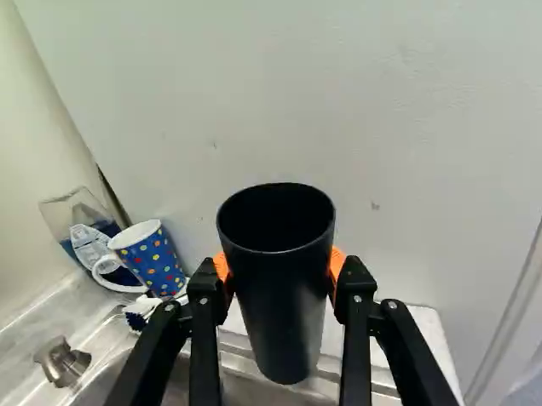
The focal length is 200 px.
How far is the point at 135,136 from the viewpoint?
33.3 cm

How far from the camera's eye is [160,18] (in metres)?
0.235

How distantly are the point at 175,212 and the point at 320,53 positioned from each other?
33.0 centimetres

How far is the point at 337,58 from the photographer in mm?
191

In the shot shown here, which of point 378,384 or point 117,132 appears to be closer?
point 378,384

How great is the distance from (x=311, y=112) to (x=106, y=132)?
345 mm

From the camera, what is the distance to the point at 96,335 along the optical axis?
36.5 cm

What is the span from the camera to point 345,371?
0.271 feet

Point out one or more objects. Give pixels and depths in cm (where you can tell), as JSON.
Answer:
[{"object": "blue dotted mug", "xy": [152, 259], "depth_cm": 36.6}, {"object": "brush", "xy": [138, 313], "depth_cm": 32.1}, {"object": "clear container", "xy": [80, 225]}, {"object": "cup", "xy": [283, 315]}]

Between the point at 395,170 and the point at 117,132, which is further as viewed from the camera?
the point at 117,132

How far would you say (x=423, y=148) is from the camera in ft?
0.640

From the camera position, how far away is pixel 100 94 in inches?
12.64

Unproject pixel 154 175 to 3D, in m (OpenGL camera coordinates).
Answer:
(-0.198, 0.046, -0.357)

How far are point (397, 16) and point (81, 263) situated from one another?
0.575 metres

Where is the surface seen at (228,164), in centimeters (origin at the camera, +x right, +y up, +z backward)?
(-5.8, 5.3, -28.9)

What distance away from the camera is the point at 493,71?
15.4 centimetres

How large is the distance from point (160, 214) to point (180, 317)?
0.330 m
